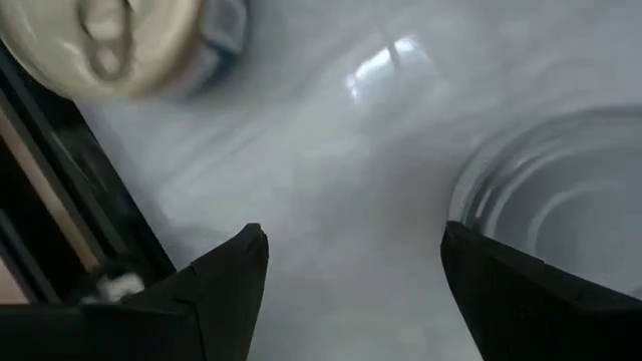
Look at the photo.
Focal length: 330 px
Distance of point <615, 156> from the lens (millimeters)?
123 millimeters
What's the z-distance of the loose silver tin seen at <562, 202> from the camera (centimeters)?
13.0 centimeters
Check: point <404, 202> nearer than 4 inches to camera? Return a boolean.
False
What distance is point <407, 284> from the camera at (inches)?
5.9 inches
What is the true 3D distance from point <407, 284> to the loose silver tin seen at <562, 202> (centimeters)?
7.2 centimeters
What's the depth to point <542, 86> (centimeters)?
12.5 centimeters
